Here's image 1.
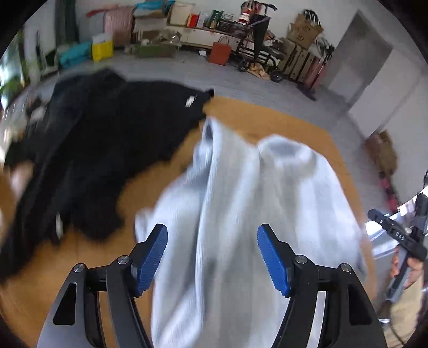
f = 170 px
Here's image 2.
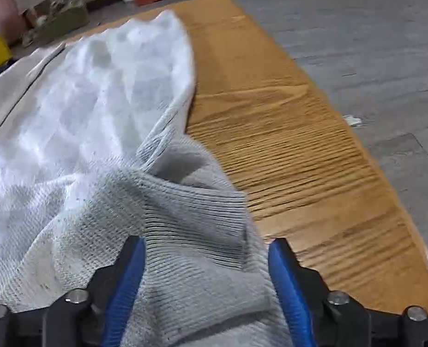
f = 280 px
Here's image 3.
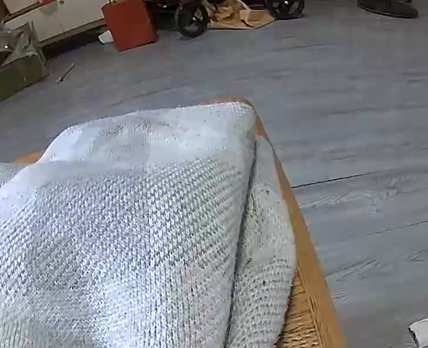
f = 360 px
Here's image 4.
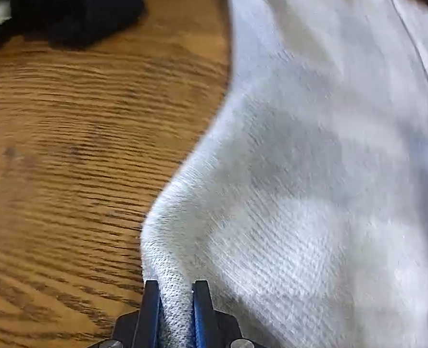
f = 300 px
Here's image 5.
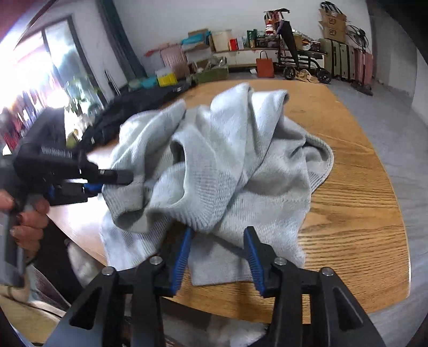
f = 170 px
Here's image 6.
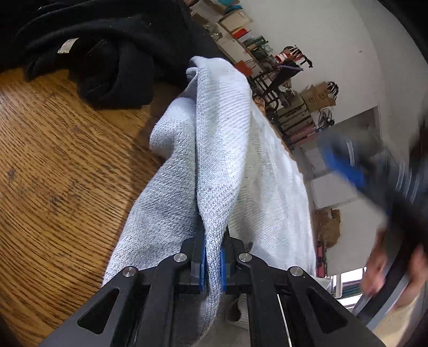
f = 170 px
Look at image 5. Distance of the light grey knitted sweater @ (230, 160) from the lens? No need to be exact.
about 0.2 m
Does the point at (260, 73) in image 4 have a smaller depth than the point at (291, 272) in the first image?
nope
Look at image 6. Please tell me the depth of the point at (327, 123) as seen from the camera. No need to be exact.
about 2.3 m
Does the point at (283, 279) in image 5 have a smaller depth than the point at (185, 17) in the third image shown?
yep
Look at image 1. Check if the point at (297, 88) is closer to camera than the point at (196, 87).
nope
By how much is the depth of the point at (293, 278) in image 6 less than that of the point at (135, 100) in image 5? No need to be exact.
0.5 m
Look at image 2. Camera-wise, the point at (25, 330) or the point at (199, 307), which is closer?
the point at (25, 330)
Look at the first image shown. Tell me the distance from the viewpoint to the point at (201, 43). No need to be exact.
about 1.7 m
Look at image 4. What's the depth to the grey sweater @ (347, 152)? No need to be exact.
about 0.2 m
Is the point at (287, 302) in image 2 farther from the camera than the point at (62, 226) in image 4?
nope
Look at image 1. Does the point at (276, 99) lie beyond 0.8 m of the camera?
yep
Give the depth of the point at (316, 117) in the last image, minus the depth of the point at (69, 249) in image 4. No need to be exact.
2.3 m
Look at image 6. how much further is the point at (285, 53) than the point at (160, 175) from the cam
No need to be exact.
about 1.4 m
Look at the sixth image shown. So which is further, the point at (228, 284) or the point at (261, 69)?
the point at (261, 69)
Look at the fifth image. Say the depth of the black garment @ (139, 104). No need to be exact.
about 0.5 m
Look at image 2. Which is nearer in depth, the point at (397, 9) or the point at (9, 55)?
the point at (397, 9)
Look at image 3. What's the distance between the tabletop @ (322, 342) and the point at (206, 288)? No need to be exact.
about 0.1 m
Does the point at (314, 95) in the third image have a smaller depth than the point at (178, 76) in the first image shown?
yep
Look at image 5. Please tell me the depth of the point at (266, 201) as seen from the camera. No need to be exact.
about 0.2 m
